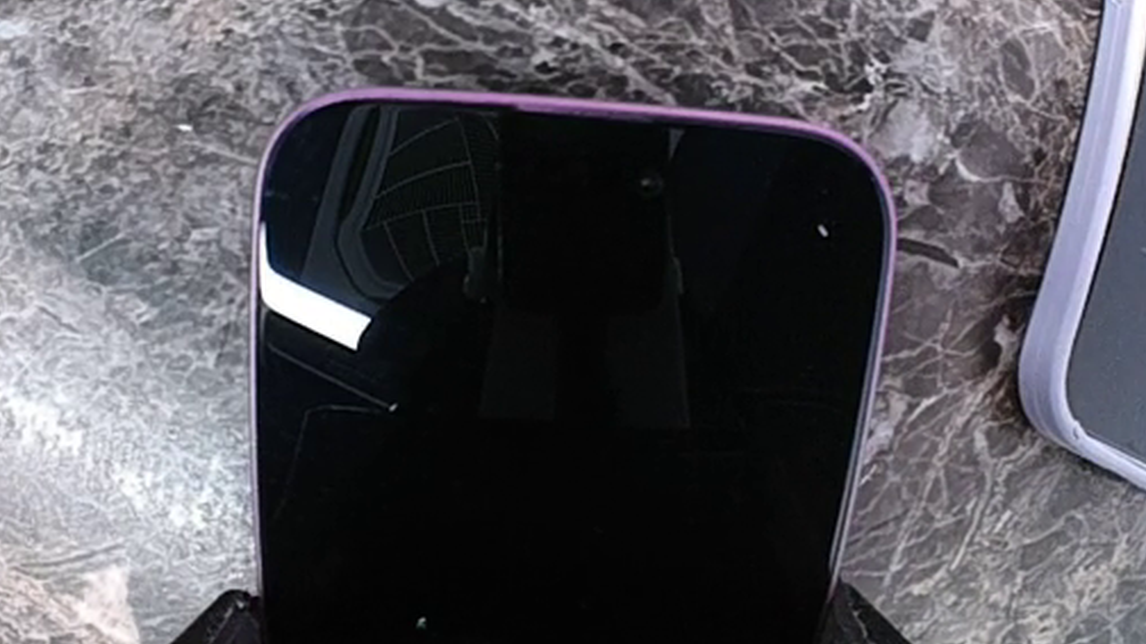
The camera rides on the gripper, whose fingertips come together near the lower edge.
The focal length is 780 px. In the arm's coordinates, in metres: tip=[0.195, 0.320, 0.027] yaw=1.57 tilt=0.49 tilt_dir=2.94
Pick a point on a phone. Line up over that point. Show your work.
Phone: at (569, 335)
Going straight down, the gripper lands at: (531, 622)
Gap right in the image ≈ 0.005 m
Gap up in the image ≈ 0.040 m
Image right, in the arm's axes = (cos(yaw), sin(yaw)) = (cos(1.57), sin(1.57)) = (0.001, 1.000)
Image up, in the arm's axes = (-sin(yaw), cos(yaw)) = (-1.000, 0.001)
Move = gap right × image right + gap up × image up = 0.005 × (0.001, 1.000) + 0.040 × (-1.000, 0.001) = (-0.040, 0.005) m
New position = tip + move = (0.195, 0.320) + (-0.040, 0.005) = (0.155, 0.325) m
Length of the move = √((-0.040)² + 0.005²) = 0.040 m
Already lined up (within 0.02 m)? 0.040 ≥ 0.02, so no
